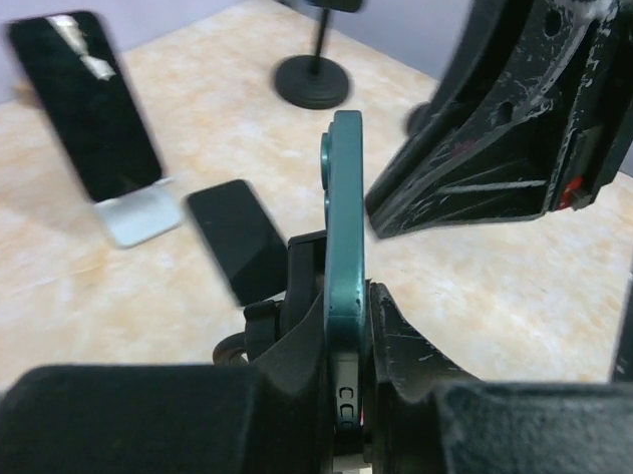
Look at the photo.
camera-to-point (430, 334) distance (cm) ... 40
point (550, 39) camera distance (cm) ... 13
more remote of point (55, 18) and point (610, 101) ... point (55, 18)
further back: point (566, 291) or point (555, 30) ... point (566, 291)
